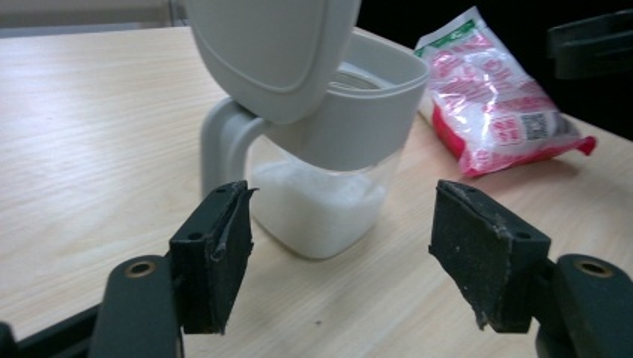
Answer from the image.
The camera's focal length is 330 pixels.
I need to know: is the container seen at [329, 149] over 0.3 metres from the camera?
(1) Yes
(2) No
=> 2
